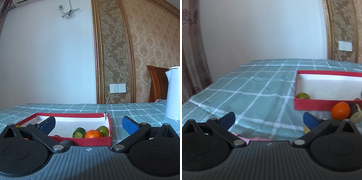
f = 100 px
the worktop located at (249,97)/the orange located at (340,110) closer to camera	orange
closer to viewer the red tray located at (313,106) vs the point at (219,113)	red tray located at (313,106)
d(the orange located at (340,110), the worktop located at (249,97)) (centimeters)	24.7
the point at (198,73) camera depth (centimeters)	84.9
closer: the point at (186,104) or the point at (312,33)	point at (186,104)
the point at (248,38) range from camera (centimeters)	83.1
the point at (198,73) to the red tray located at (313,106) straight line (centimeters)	107.6
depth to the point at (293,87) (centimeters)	33.6
